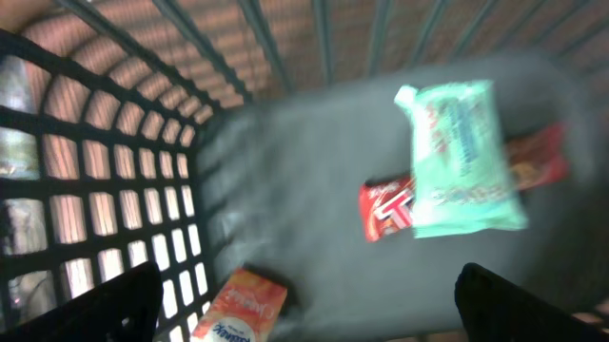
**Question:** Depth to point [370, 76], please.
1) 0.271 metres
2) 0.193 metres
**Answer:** 1

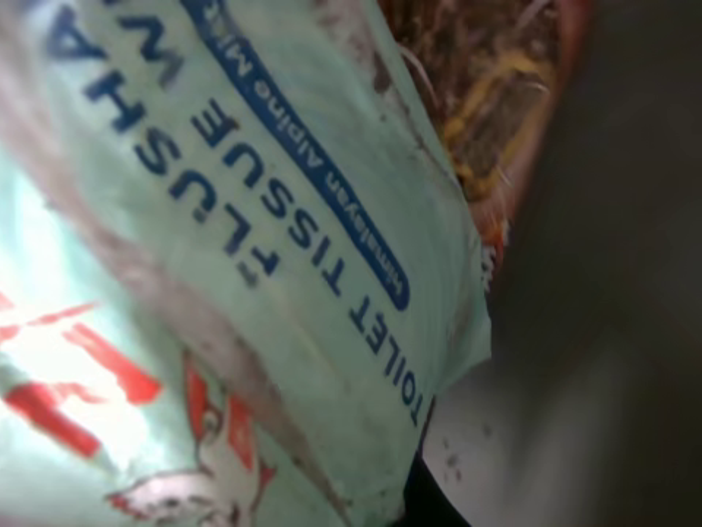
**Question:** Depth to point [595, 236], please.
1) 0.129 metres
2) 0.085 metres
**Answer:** 1

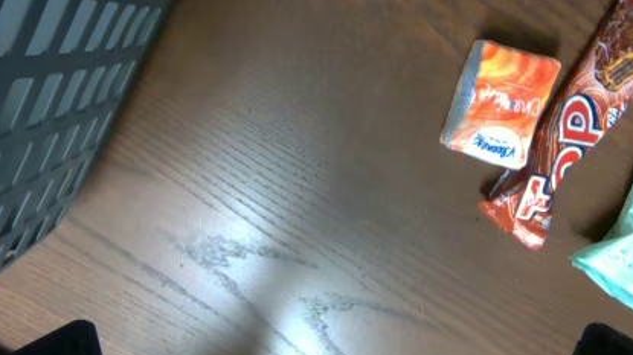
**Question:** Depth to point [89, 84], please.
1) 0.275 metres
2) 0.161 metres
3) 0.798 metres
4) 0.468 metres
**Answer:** 1

